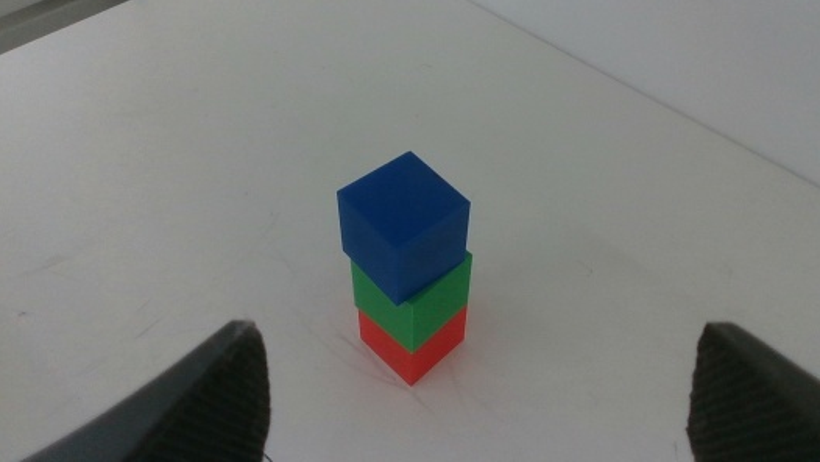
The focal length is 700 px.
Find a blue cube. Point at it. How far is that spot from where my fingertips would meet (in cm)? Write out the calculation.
Where the fingertips would meet: pixel (485, 369), depth ≈ 11.9 cm
Blue cube: pixel (404, 211), depth ≈ 37.1 cm
Forward = object depth − fingertip depth = 37.1 − 11.9 = 25.2 cm
Right of the fingertips ≈ -2.9 cm
Down from the fingertips ≈ -1.5 cm
Distance = √(forward² + right² + down²) = √(25.2² + (-2.9)² + (-1.5)²) = 25.4 cm
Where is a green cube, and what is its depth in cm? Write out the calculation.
Location: (410, 320)
Opposite edges: (361, 309), (466, 299)
Apparent size = √((466 − 361)² + (309 − 299)²) = 105 px
True size ≈ 6.5 cm
Distance from the camera = focal length × true size / apparent size = 700 × 6.5 / 105 = 43.3 cm
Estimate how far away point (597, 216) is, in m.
0.574
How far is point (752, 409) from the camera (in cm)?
9.8
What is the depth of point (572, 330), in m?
0.501
